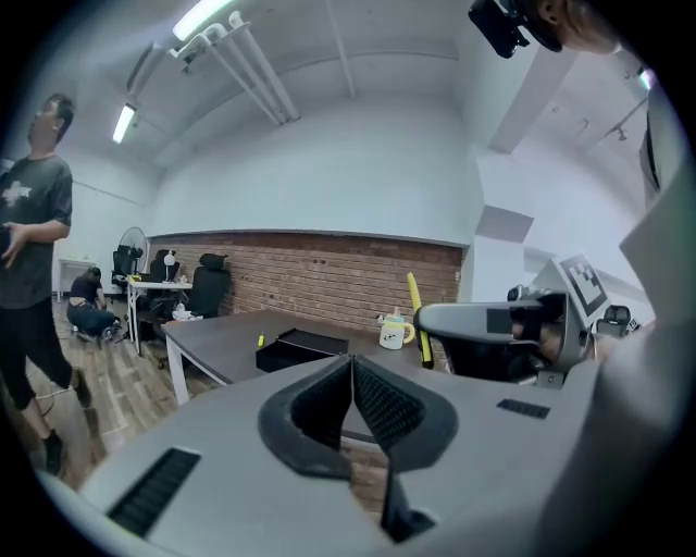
> Give me the direct distance from the surface at (x=294, y=317) to the surface at (x=475, y=256). Measure in cm. Roughly is fine.
Just about 132 centimeters.
> What's the z-distance of the surface at (x=294, y=317) from the camera? Measure in cm. Roughly is fine.
I'd say 115 centimeters.
> Using depth, how far is the surface at (x=389, y=292) from the surface at (x=218, y=193)? Measure in cm. Roughly is fine.
That's roughly 218 centimeters.
